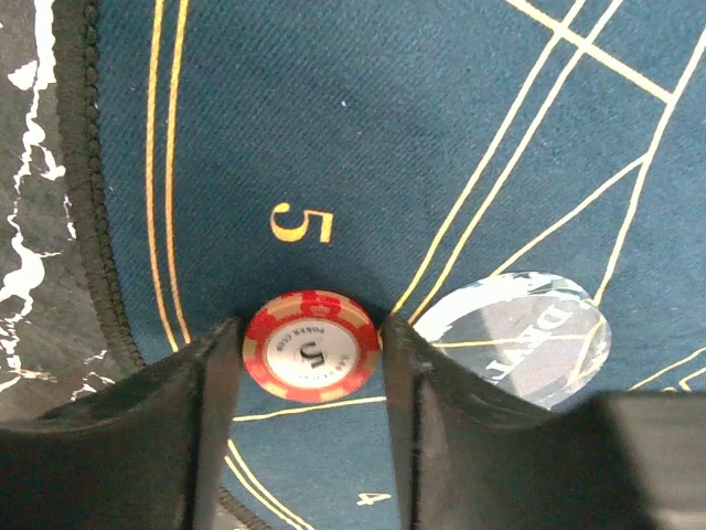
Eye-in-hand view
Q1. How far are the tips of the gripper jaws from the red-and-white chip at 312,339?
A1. The straight-line distance between the gripper tips and the red-and-white chip at 312,339 is 12 mm.

